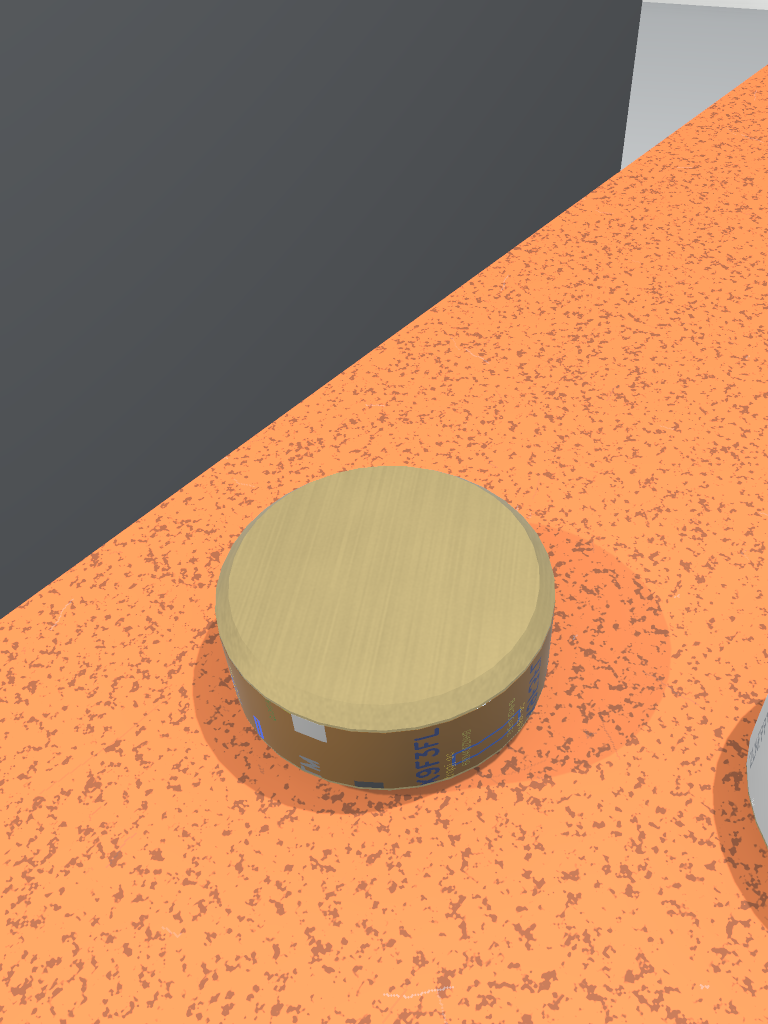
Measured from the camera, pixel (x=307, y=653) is 0.223m away.
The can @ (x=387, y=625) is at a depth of 0.228m.
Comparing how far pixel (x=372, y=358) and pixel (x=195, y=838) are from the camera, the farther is pixel (x=372, y=358).
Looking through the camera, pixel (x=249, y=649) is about 0.225m away.
